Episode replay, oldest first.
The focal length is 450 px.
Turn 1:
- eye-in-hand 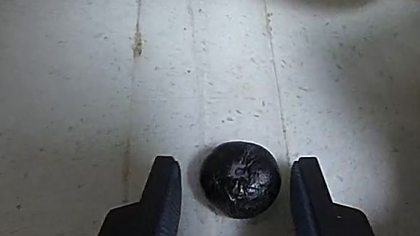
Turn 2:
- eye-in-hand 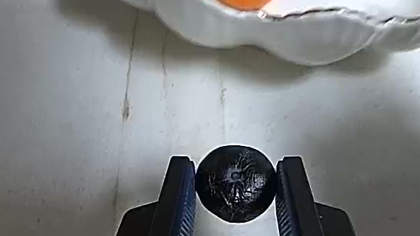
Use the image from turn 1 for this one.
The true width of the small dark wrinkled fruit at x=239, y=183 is two centimetres.
